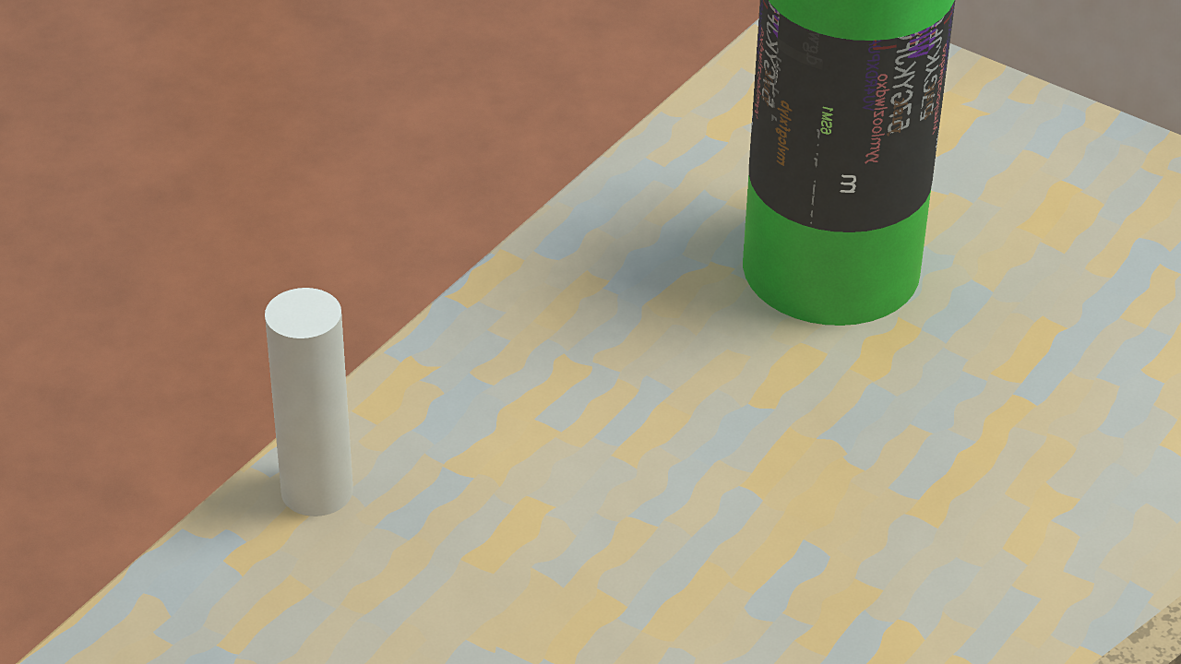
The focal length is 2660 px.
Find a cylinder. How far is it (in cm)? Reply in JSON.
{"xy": [310, 400], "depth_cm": 77.7}
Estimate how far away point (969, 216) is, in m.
0.921
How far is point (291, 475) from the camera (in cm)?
80.0
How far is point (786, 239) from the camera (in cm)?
86.1
